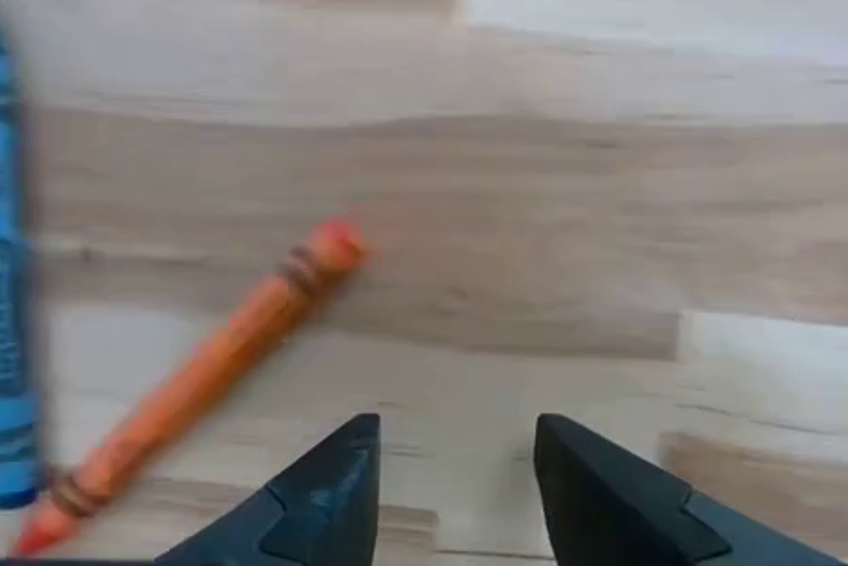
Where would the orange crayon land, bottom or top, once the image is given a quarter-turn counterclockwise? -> bottom
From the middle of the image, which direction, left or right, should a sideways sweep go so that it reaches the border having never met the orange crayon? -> right
